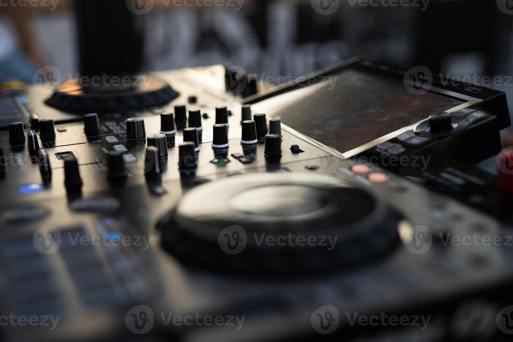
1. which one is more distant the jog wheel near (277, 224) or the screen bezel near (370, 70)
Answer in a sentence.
The screen bezel is further.
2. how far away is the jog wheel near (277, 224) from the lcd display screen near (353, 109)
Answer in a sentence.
I get 10.3 inches.
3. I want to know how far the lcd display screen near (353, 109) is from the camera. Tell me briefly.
Approximately 28.2 inches.
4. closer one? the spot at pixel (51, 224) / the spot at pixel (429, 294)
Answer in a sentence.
The spot at pixel (429, 294) sits closer.
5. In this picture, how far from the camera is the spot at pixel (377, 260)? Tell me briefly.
About 18.7 inches.
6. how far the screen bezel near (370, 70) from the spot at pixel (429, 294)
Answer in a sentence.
The distance is about 14.7 inches.
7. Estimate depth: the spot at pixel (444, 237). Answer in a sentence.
That's 19.4 inches.
